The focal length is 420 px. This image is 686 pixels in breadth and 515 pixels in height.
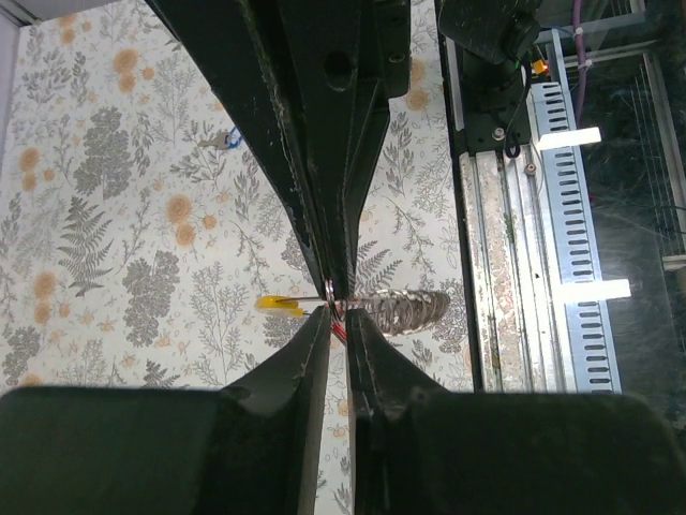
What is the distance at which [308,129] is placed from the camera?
4.57 inches

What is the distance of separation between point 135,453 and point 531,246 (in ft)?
1.561

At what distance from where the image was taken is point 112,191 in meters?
0.607

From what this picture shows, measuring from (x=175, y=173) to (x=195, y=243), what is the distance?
0.366 ft

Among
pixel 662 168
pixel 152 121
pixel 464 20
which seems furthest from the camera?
pixel 152 121

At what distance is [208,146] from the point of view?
0.580 m

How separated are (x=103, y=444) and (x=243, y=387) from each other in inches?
1.83

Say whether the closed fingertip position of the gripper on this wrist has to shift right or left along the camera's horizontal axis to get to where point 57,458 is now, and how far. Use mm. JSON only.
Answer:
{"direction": "left", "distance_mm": 17}

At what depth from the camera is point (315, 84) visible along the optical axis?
108 millimetres

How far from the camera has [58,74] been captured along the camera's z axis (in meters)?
0.682

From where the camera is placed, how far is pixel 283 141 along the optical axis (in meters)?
0.120

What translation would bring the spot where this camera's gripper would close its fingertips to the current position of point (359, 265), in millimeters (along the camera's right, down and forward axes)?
(20, -16, 346)

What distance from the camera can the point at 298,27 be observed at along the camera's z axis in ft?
0.321

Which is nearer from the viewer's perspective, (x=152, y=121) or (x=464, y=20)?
(x=464, y=20)

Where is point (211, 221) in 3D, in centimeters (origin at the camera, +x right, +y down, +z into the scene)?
(-17.8, -5.5, 55.5)

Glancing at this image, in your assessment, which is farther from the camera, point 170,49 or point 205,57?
point 170,49

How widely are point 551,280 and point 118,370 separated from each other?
544 millimetres

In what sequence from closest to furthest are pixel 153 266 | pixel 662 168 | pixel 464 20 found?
1. pixel 464 20
2. pixel 662 168
3. pixel 153 266

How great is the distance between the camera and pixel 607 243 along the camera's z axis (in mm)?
434

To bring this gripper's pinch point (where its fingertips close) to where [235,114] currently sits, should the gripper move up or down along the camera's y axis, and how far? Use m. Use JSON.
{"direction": "up", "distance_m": 0.060}

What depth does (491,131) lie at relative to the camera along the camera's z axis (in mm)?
478

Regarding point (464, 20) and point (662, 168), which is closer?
point (464, 20)

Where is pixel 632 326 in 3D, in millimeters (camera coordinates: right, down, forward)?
(288, 64, 414)

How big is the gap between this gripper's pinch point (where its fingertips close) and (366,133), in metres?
0.071

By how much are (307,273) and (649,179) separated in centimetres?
38.8

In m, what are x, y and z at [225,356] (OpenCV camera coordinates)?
(-0.148, 0.115, 0.514)

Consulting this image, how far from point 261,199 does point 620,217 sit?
1.364 feet
